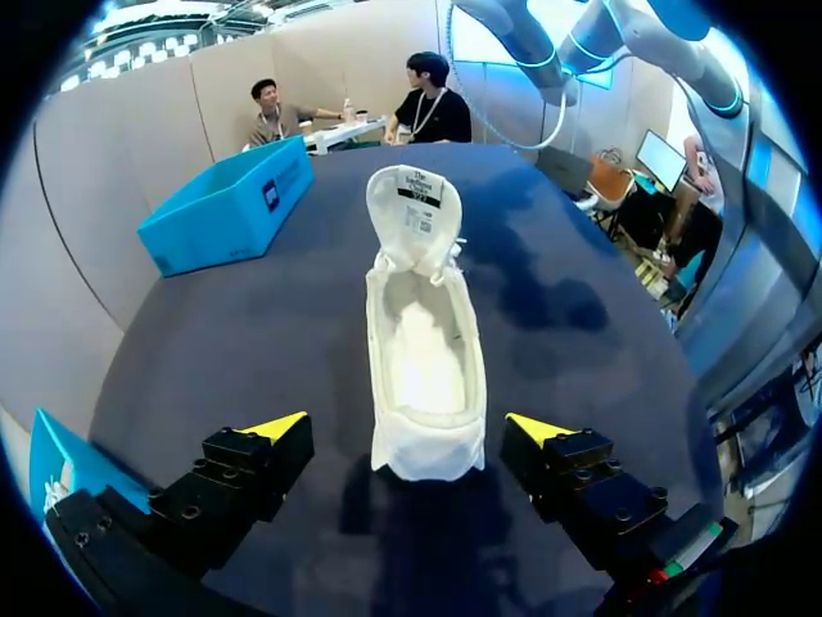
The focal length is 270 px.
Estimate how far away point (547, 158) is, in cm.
120.3
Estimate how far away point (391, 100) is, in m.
1.682
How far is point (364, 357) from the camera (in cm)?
27.7
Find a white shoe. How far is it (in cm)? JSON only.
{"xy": [424, 334], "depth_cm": 26.6}
